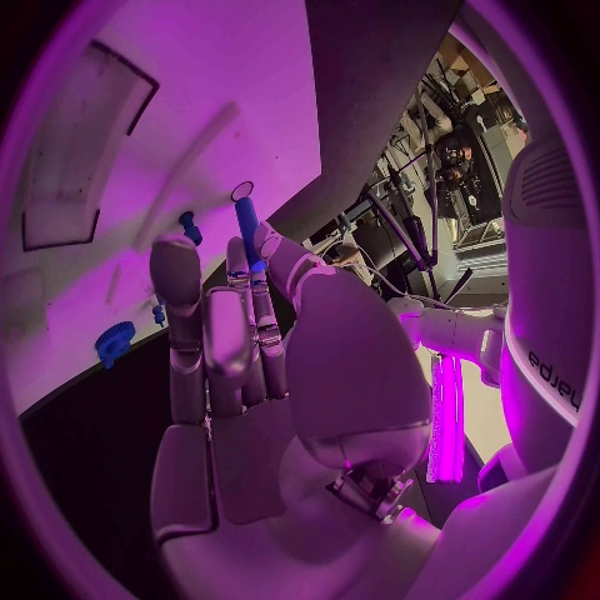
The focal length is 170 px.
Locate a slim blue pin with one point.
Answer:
(246, 225)

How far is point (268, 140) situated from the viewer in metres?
0.10

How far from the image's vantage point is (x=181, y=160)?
70 mm

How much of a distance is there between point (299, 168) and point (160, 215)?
0.469 ft

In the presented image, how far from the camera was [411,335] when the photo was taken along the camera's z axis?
0.38 metres

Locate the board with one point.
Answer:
(189, 113)

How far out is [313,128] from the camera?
0.12 metres

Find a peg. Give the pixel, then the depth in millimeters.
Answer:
(190, 225), 105 millimeters

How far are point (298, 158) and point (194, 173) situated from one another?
0.11 metres

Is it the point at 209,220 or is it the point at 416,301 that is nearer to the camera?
the point at 209,220

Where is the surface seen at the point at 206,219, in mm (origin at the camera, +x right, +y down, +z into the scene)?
(-77, -55, 129)

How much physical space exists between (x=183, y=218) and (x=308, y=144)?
124 mm

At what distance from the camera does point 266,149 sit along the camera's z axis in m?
0.11

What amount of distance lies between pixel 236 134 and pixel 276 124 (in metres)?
0.03

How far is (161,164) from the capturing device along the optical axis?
62 mm

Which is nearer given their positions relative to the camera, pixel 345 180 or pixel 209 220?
pixel 209 220

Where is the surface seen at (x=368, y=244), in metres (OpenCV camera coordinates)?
(0.645, -0.388, 1.387)

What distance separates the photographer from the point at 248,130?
0.08 metres

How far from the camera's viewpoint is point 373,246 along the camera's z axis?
4.495 ft

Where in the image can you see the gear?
(114,341)

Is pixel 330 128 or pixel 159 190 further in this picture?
pixel 330 128
